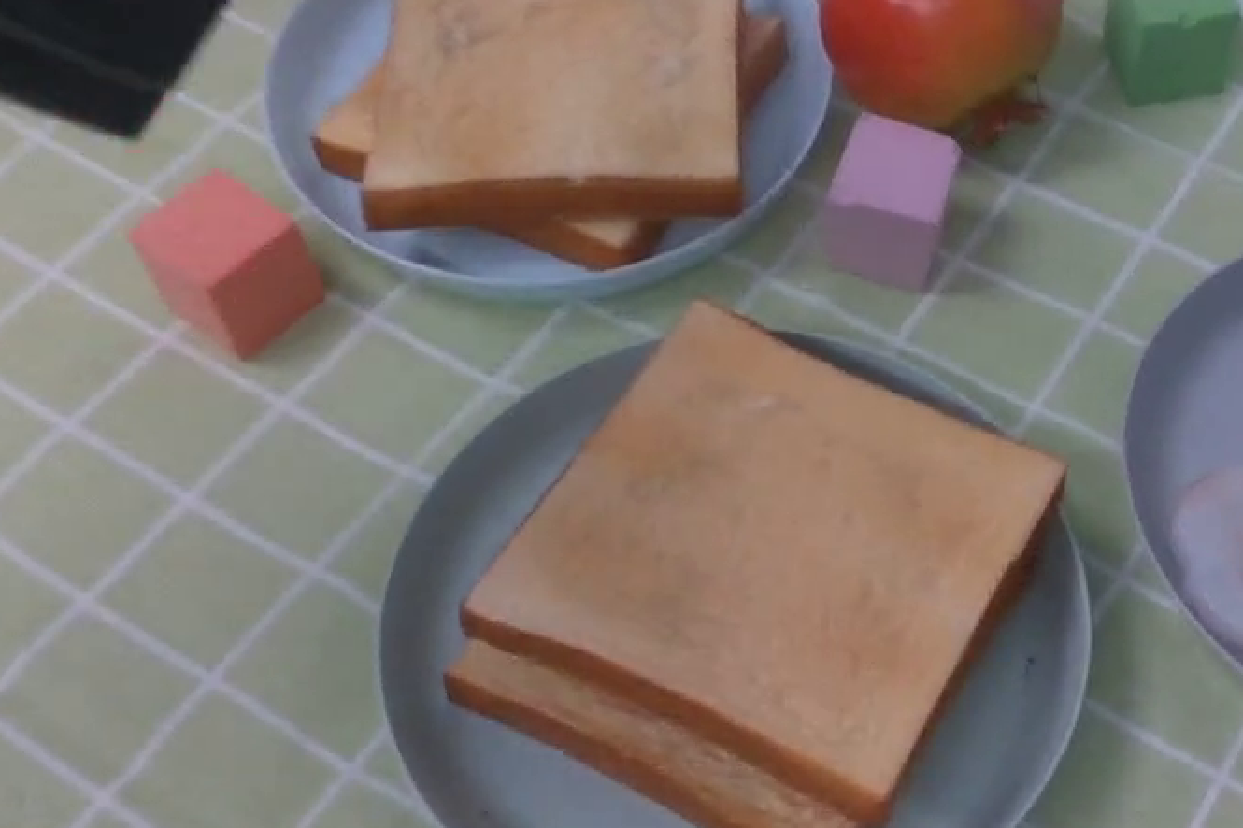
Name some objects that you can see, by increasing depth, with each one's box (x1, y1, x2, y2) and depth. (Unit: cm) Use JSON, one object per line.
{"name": "toast slice", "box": [462, 301, 1065, 826], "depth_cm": 42.7}
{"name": "red cube", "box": [129, 170, 325, 359], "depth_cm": 49.8}
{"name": "purple cube", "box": [819, 114, 961, 290], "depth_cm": 51.1}

